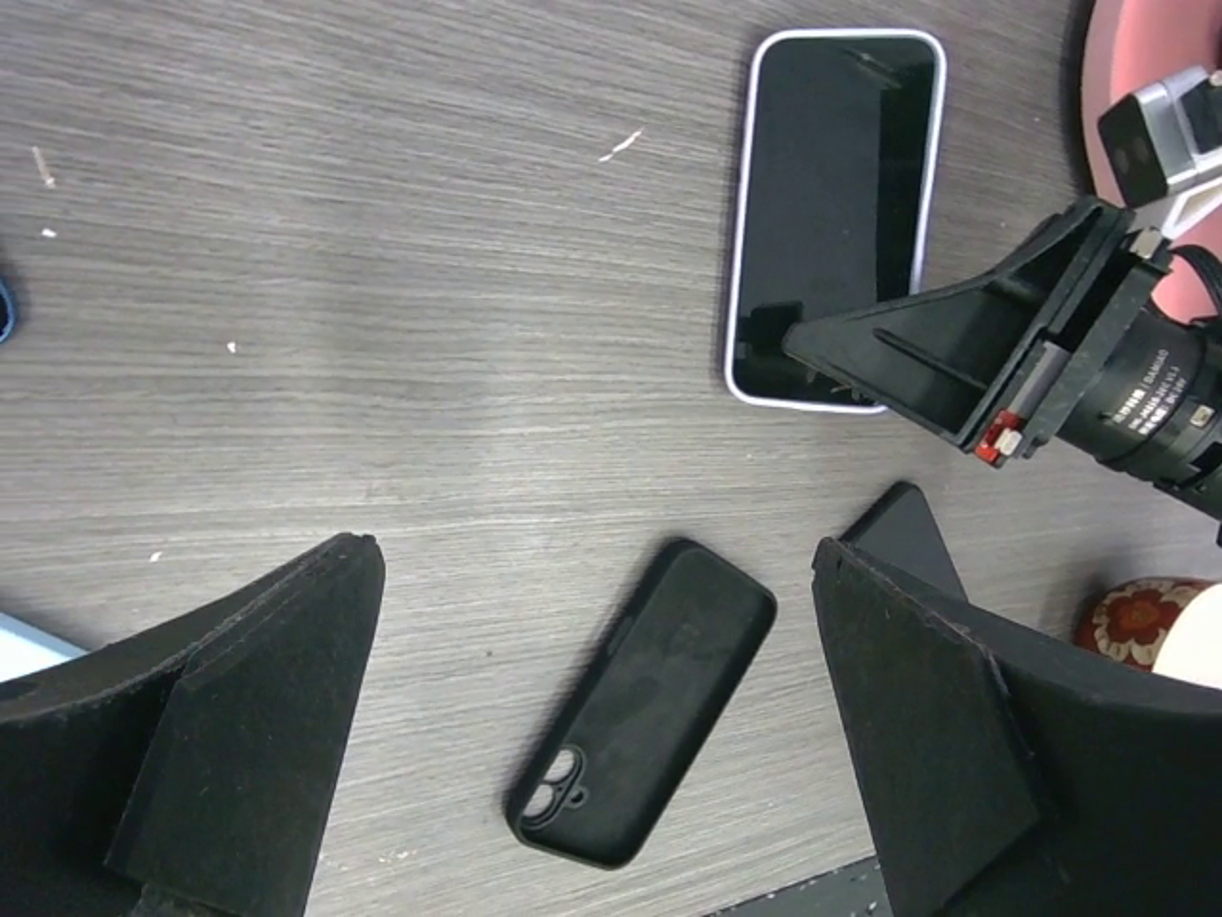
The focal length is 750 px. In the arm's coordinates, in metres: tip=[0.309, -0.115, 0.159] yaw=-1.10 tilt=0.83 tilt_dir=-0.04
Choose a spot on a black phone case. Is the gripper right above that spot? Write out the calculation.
Black phone case: at (673, 660)
Where the gripper would land: (414, 450)
Gap right in the image ≈ 0.115 m
Gap up in the image ≈ -0.108 m
Image right, in the arm's axes = (cos(yaw), sin(yaw)) = (cos(-1.10), sin(-1.10)) = (0.454, -0.891)
Image up, in the arm's axes = (-sin(yaw), cos(yaw)) = (0.891, 0.454)
Move = gap right * image right + gap up * image up = 0.115 * (0.454, -0.891) + (-0.108) * (0.891, 0.454) = (-0.044, -0.151) m
Goal = tip + move = (0.309, -0.115) + (-0.044, -0.151) = (0.265, -0.266) m
Distance to move = sqrt((-0.044)^2 + (-0.151)^2) = 0.157 m
Lined up (within 0.02 m)? 0.157 >= 0.02, so no
